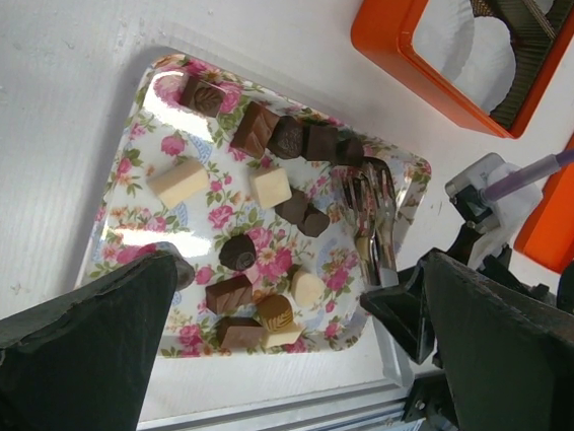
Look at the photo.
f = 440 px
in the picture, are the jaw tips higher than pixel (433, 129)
no
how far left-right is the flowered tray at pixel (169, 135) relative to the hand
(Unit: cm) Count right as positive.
-8.5
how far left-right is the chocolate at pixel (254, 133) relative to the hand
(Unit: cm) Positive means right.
-3.2
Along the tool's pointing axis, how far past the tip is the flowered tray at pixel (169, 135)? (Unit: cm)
13.7
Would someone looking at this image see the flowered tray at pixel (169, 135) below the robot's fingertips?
no
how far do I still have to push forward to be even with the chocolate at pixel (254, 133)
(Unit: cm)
15.4
